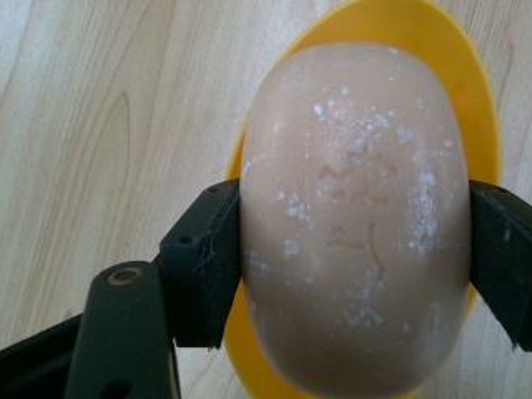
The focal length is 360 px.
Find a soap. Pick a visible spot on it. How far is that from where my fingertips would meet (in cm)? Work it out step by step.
Where the fingertips would meet: at (348, 206), depth ≈ 11.2 cm
Soap: at (356, 201), depth ≈ 6.7 cm
Forward = object depth - fingertip depth = 6.7 - 11.2 = -4.5 cm
Right of the fingertips ≈ -0.2 cm
Down from the fingertips ≈ -0.2 cm
Distance = √(forward² + right² + down²) = √((-4.5)² + (-0.2)² + (-0.2)²) = 4.5 cm
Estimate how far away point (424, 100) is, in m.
0.08
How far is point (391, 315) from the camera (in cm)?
6.8
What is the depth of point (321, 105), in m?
0.07
